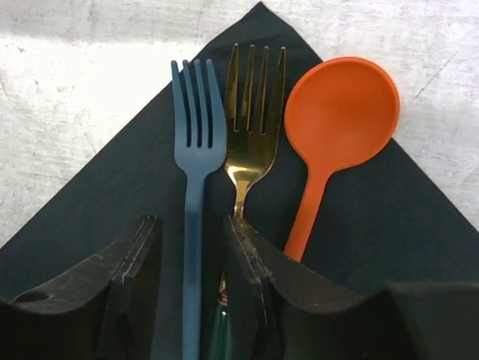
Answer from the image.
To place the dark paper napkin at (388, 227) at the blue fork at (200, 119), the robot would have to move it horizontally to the left in the image.
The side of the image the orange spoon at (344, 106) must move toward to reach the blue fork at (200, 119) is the left.
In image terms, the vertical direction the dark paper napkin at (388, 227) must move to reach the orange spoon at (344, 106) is up.
